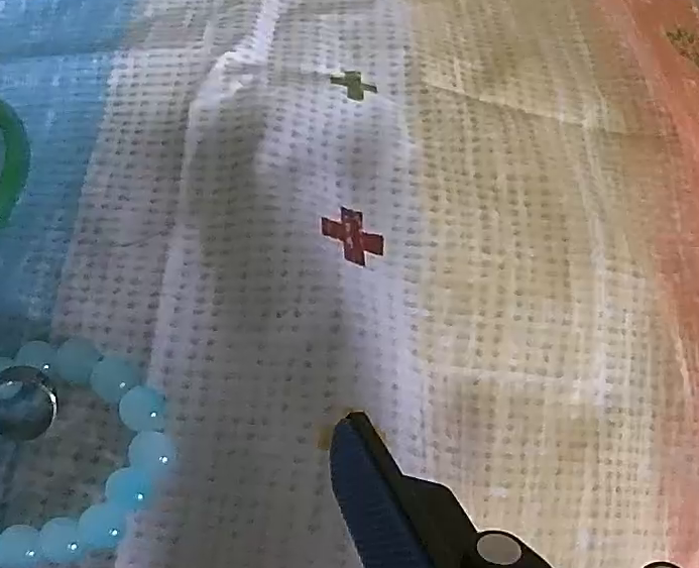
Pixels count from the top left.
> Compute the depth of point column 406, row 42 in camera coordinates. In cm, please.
21.7 centimetres
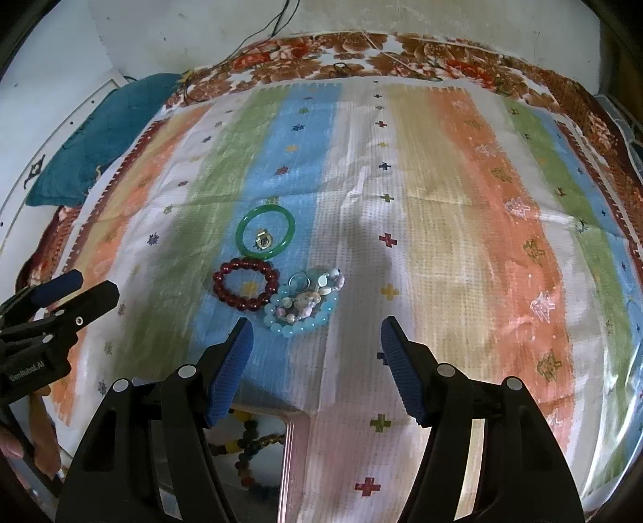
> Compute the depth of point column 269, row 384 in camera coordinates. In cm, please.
20.0 centimetres
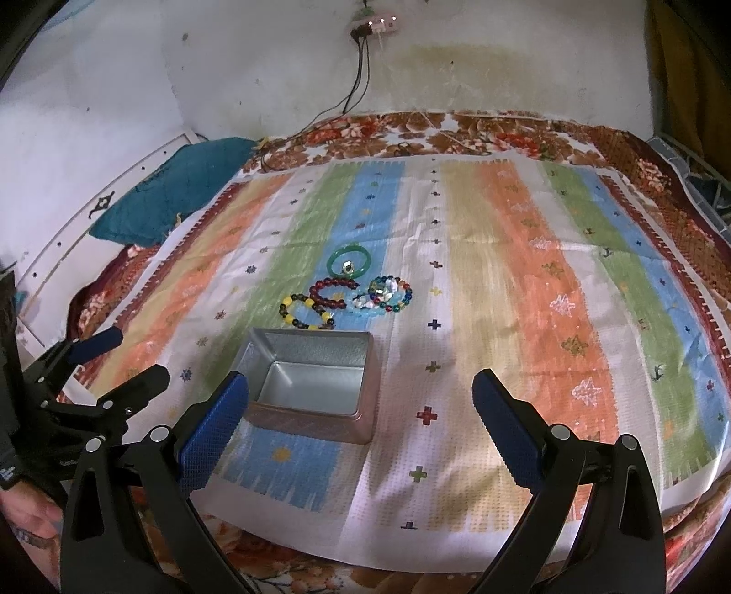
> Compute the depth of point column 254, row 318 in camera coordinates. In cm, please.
39.8 centimetres
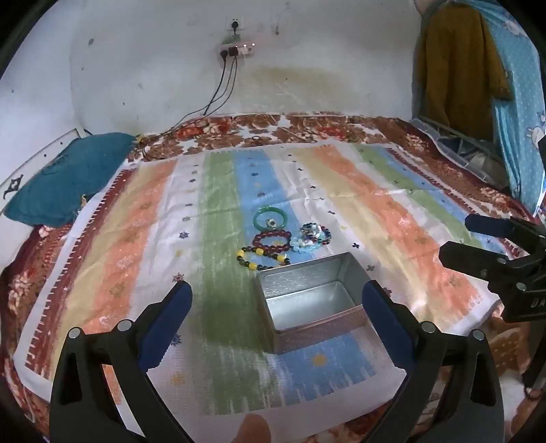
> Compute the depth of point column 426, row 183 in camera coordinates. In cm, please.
64.7 centimetres
